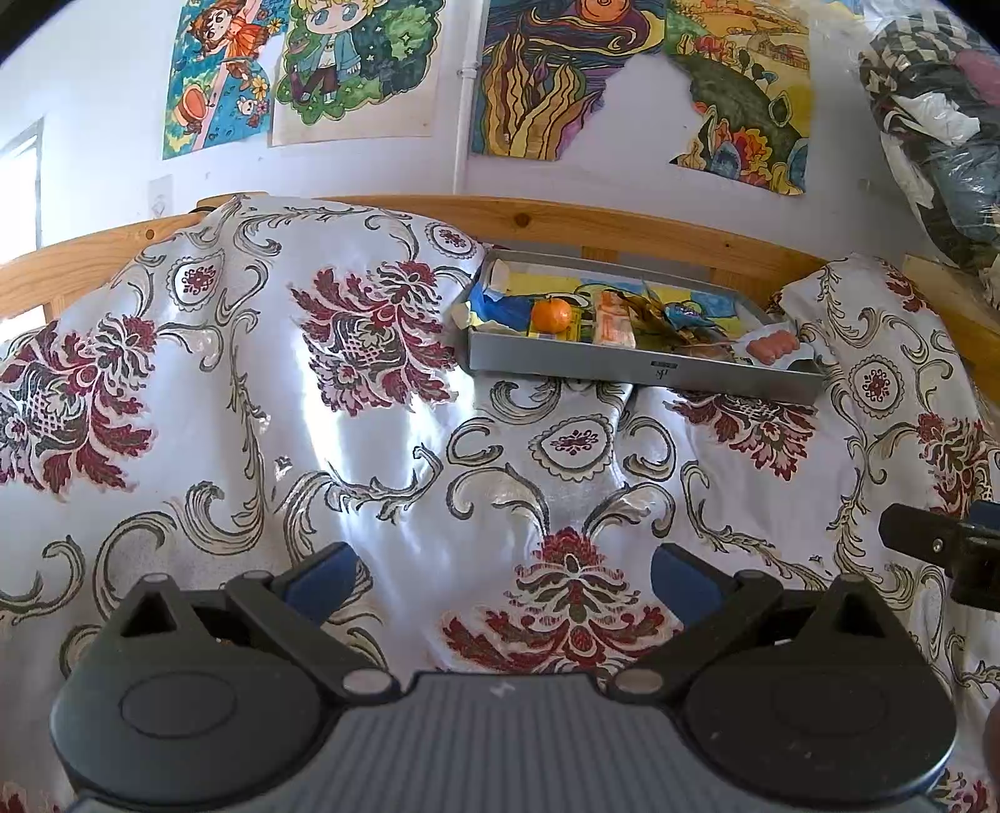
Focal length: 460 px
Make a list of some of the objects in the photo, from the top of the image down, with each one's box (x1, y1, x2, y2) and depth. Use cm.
- colorful painting: [472, 0, 664, 161]; 50.0 cm
- gray tray: [468, 250, 824, 405]; 38.5 cm
- orange fruit: [531, 298, 572, 335]; 41.8 cm

